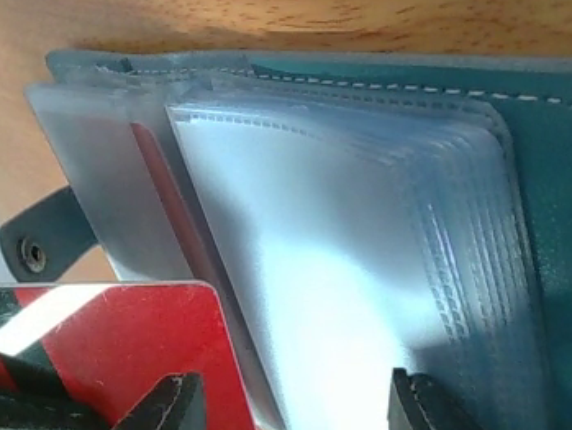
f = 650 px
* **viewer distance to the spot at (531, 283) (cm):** 7.2
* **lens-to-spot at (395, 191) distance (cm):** 7.2
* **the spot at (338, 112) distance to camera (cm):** 8.0
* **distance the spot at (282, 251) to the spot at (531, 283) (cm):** 4.2
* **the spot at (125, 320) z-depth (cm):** 11.8
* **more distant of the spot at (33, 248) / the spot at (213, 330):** spot at (33, 248)
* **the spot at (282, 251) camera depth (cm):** 10.3
